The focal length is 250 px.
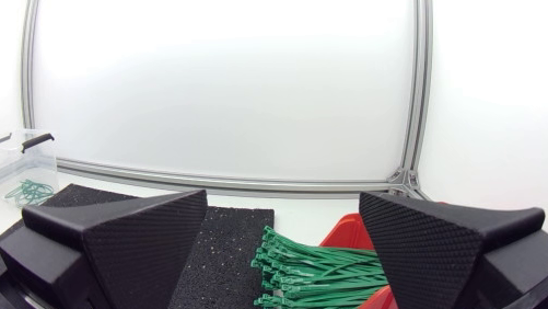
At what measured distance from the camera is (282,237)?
12.42 inches

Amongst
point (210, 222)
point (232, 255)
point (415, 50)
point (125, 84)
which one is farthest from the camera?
point (125, 84)

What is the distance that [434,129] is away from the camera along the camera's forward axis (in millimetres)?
527

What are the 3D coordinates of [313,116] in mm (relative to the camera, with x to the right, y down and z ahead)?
(99, -95, 620)

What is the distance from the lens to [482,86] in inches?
13.52

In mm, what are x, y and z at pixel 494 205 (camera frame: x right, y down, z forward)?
(398, 106, 313)

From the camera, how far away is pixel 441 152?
500 millimetres

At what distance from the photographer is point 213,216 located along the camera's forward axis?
51.5cm

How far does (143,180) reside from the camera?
64.0 centimetres

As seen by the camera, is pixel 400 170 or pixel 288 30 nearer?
pixel 288 30

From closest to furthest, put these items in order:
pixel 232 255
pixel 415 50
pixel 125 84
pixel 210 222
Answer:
pixel 232 255
pixel 210 222
pixel 415 50
pixel 125 84

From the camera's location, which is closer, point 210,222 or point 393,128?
point 210,222

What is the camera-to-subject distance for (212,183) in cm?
63.7

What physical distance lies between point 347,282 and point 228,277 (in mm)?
182

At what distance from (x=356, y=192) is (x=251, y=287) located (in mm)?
410

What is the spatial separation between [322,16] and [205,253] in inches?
22.81

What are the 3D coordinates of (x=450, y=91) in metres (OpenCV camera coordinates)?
(0.404, -0.136, 0.454)

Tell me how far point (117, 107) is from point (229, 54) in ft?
1.219

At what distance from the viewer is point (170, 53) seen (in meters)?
0.572

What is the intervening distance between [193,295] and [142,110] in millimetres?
515

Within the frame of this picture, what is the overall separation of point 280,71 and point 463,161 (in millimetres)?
477

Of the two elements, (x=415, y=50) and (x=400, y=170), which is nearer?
(x=415, y=50)

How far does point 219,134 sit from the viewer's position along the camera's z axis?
0.638m
